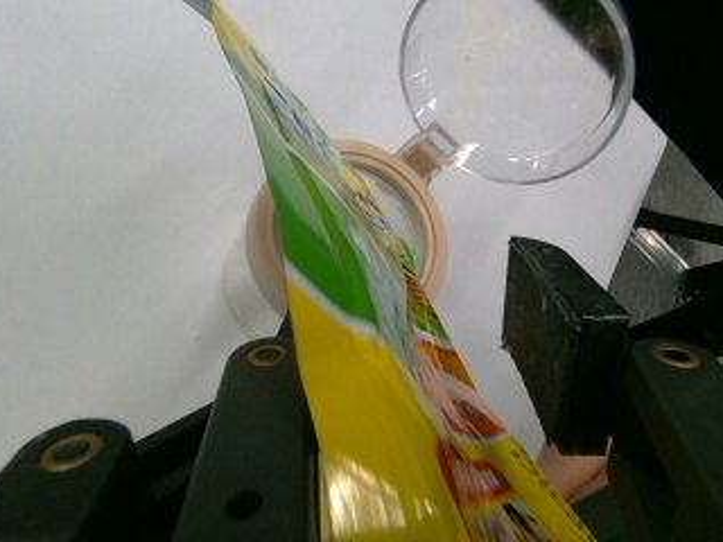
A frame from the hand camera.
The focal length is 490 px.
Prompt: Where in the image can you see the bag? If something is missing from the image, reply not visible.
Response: (364, 373)

